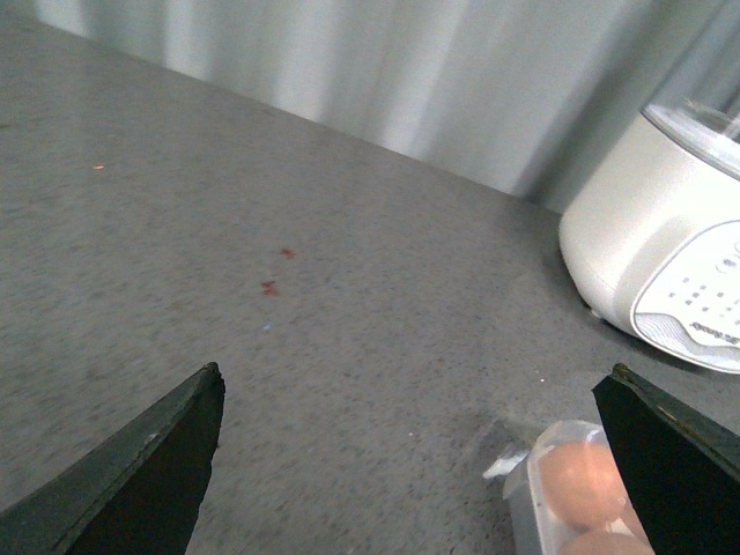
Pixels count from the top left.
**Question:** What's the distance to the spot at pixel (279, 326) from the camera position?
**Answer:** ~30.0 centimetres

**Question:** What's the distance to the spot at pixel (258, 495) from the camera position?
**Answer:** ~21.1 centimetres

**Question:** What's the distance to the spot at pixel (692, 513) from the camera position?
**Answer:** ~7.5 centimetres

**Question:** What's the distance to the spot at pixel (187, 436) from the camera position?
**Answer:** ~8.3 centimetres

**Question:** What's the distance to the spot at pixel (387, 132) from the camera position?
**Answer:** ~59.1 centimetres

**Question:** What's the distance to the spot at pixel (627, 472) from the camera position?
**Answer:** ~9.0 centimetres

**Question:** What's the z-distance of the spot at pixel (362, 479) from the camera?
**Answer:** ~23.3 centimetres

